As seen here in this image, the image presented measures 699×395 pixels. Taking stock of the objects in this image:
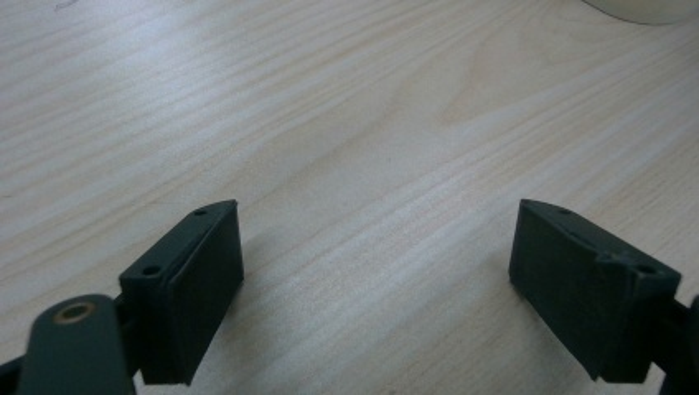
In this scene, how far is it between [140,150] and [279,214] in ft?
0.180

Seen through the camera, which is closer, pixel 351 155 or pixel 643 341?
pixel 643 341

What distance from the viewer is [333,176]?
0.118 metres

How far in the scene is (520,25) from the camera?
15.8cm

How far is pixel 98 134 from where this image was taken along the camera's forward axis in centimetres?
12.5

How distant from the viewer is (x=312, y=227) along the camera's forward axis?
11.0 centimetres

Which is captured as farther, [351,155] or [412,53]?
[412,53]

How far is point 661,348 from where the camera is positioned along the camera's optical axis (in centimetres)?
6.0

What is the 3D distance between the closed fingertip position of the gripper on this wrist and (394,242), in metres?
0.009

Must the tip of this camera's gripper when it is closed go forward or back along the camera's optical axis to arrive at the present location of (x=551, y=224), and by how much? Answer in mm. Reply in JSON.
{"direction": "back", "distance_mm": 37}

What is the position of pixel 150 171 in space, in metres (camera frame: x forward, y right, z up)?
(0.118, -0.066, 0.009)

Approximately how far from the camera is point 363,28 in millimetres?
155

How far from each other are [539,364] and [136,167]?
0.441 ft

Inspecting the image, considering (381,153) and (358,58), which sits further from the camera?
(358,58)

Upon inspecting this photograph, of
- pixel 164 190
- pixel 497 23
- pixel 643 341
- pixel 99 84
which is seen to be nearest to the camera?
pixel 643 341

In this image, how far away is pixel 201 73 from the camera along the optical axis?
0.140 m

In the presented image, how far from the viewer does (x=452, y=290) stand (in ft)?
0.332

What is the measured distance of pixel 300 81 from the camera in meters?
0.139

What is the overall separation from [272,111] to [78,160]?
0.067 m

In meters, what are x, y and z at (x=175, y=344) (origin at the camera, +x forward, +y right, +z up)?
(0.060, -0.029, -0.025)

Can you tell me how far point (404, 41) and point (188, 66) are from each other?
0.089 meters

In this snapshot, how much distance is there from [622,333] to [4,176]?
0.171 metres

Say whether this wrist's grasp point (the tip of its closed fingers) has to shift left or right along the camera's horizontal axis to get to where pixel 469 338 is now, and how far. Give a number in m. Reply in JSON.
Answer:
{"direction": "right", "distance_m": 0.022}

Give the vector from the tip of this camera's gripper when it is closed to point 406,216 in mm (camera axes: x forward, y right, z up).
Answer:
(-1, 8, 2)

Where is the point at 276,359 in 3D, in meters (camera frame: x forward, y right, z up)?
(0.092, -0.019, -0.042)

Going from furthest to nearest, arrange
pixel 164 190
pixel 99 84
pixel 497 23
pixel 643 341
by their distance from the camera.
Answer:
pixel 497 23
pixel 99 84
pixel 164 190
pixel 643 341
